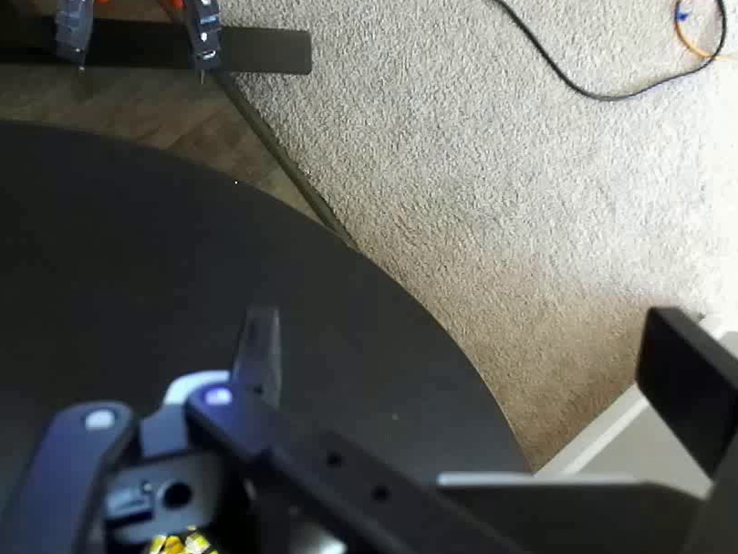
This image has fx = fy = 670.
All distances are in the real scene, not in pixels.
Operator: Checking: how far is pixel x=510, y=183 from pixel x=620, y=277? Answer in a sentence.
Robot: The actual distance between pixel x=510, y=183 and pixel x=620, y=277 is close to 0.34 m.
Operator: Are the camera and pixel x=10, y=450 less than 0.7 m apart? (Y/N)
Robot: Y.
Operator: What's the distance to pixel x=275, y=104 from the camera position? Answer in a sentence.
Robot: In camera coordinates, pixel x=275, y=104 has a depth of 1.27 m.
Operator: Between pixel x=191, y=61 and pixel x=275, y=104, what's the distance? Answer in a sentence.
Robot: The actual distance between pixel x=191, y=61 and pixel x=275, y=104 is close to 0.17 m.
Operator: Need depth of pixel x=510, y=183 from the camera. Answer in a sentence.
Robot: Along the camera's viewing axis, pixel x=510, y=183 is 1.41 m out.
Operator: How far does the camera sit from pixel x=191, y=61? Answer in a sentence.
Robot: From the lens, pixel x=191, y=61 is about 1.21 m away.
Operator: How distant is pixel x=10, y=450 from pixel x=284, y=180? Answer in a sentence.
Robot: The Euclidean distance from pixel x=284, y=180 to pixel x=10, y=450 measures 0.87 m.
